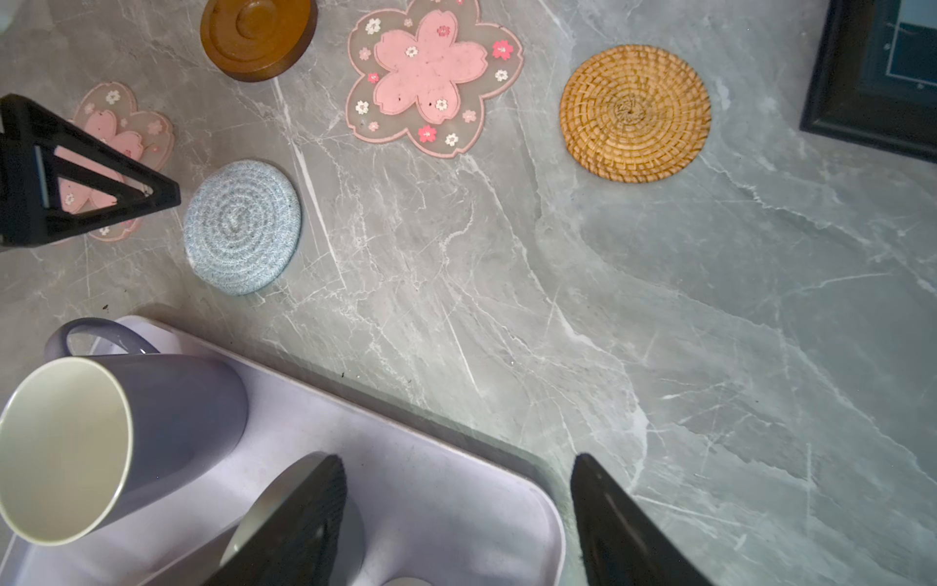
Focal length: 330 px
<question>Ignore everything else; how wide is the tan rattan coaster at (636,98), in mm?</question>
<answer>The tan rattan coaster at (636,98): about 106 mm.</answer>
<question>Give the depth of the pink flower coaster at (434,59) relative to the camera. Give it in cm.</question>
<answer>That's 28 cm.</answer>
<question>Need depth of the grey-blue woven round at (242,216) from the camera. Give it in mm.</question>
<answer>About 277 mm.</answer>
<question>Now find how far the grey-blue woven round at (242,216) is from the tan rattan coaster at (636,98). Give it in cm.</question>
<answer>I'd say 33 cm.</answer>
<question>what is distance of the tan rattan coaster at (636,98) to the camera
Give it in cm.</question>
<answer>Looks like 25 cm.</answer>
